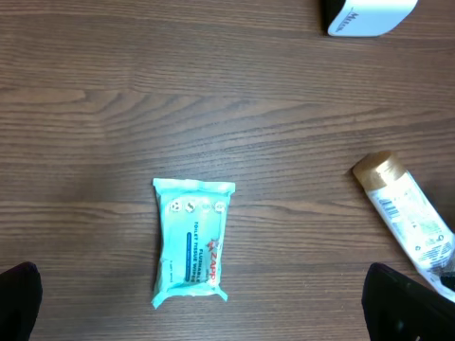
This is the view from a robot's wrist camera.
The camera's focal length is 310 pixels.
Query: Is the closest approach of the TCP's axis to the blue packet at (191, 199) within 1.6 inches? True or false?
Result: false
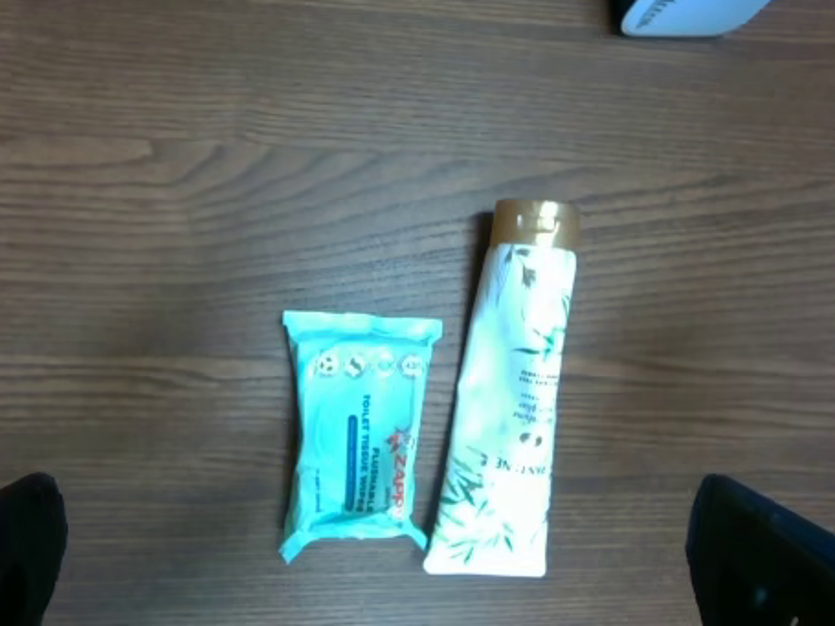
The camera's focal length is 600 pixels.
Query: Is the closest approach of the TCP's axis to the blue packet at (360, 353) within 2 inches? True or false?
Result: false
